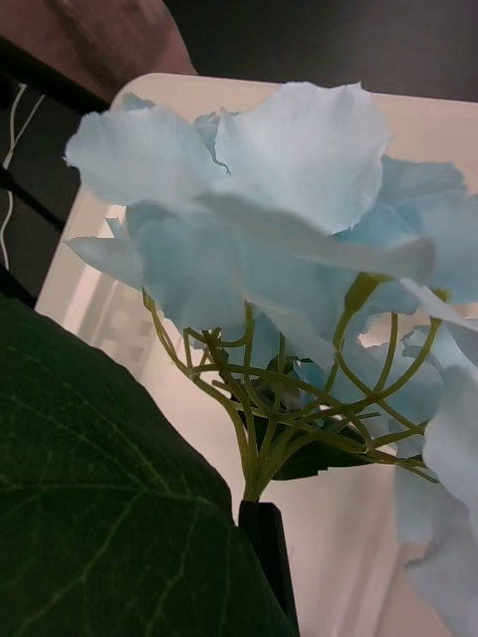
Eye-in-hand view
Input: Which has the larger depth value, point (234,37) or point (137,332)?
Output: point (234,37)
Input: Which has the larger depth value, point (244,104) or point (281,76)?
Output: point (281,76)
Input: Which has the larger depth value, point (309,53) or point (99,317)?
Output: point (309,53)
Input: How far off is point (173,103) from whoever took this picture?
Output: ~44.2 centimeters
